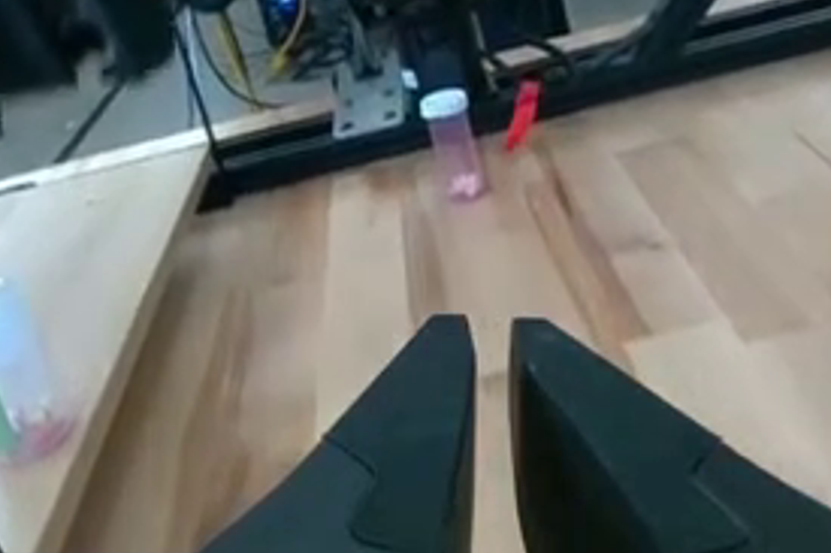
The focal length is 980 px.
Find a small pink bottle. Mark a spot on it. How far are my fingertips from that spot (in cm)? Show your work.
Where the fingertips would meet: at (492, 358), depth ≈ 11.0 cm
Small pink bottle: at (442, 104), depth ≈ 58.5 cm
Forward = object depth - fingertip depth = 58.5 - 11.0 = 47.5 cm
Right of the fingertips ≈ 1.4 cm
Down from the fingertips ≈ -6.9 cm
Straight-line distance = √(forward² + right² + down²) = √(47.5² + 1.4² + (-6.9)²) = 48.0 cm
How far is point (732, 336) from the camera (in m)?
0.394
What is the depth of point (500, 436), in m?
0.101
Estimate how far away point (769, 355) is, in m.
0.378
